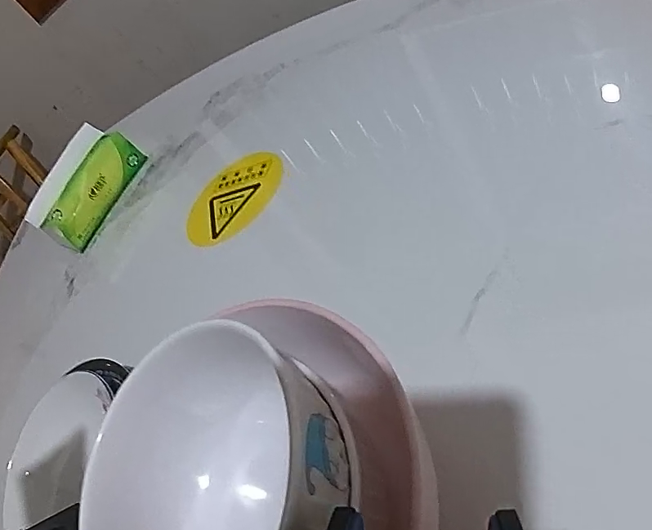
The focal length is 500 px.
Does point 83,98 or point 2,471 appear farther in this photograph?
point 83,98

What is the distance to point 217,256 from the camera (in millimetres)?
375

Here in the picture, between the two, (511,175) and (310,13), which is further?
(310,13)

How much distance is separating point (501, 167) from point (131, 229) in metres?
0.367

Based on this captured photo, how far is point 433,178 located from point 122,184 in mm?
397

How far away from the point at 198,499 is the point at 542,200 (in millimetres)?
225

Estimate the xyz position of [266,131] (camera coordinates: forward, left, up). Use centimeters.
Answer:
(45.1, 5.7, 12.4)

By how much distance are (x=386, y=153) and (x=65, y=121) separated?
1.419 metres

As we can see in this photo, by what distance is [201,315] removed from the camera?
13.62 inches

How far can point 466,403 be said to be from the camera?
21.2 centimetres

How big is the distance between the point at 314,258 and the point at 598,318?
17.5 cm

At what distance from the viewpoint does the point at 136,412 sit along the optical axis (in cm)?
18.2

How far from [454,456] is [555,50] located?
309 mm

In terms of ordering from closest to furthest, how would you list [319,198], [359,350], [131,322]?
[359,350] < [319,198] < [131,322]

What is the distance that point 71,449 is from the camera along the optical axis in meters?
0.327

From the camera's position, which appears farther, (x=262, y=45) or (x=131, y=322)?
(x=262, y=45)

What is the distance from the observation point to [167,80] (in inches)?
50.70

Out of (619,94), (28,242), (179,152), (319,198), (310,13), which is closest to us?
(619,94)

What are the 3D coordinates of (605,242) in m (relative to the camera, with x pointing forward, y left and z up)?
(0.223, -0.136, 0.017)

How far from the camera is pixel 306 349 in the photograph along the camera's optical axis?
0.165 m

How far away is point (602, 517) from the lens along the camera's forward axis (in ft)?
0.503

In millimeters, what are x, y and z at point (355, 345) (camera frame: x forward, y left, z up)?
(151, -9, -24)

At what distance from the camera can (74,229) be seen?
520mm
